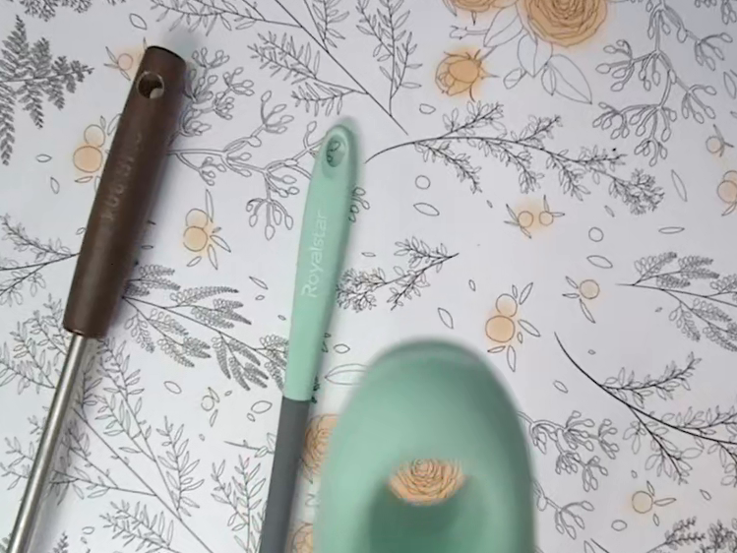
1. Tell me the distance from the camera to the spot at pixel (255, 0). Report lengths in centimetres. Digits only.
30.7
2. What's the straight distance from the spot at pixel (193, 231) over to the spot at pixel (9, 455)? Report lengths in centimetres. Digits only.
12.2
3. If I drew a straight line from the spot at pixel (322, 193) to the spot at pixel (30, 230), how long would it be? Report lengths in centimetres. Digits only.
13.1
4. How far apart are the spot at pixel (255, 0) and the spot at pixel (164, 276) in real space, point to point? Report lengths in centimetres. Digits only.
12.2
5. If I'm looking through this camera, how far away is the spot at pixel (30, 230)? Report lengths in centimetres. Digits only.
30.5
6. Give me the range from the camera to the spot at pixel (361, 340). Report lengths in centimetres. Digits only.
29.2
